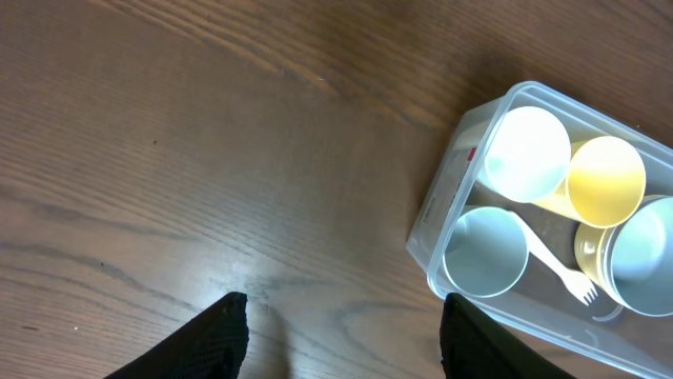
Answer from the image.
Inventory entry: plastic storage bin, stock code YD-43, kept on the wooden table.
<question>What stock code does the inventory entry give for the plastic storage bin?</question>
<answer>The stock code given for the plastic storage bin is YD-43.</answer>
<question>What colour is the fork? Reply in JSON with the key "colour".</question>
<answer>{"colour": "white"}</answer>
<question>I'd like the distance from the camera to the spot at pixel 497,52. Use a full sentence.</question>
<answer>In this image, the depth of the spot at pixel 497,52 is roughly 14.0 inches.</answer>
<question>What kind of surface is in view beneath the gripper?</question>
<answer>It is a brown wooden surface with visible grain.</answer>
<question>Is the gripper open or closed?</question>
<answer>The gripper is open, with a wide gap between its two fingers.</answer>
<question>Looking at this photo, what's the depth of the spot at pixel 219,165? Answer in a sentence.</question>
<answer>The camera's distance to the spot at pixel 219,165 comes out to 13.2 inches.</answer>
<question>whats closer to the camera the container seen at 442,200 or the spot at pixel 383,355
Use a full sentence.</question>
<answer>Comparing the container seen at 442,200 with the spot at pixel 383,355, the nearer to the camera is the container seen at 442,200.</answer>
